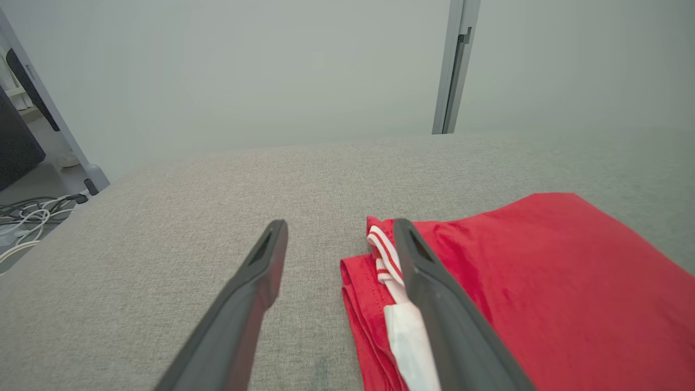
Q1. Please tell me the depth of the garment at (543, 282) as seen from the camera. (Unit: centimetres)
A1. around 15.8 centimetres

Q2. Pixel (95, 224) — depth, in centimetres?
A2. around 28.9 centimetres

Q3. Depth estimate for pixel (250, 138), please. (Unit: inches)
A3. around 28.0 inches

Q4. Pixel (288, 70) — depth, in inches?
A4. around 24.5 inches

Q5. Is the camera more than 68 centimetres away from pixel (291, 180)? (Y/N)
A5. N

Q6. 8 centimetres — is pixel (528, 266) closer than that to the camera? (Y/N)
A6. N

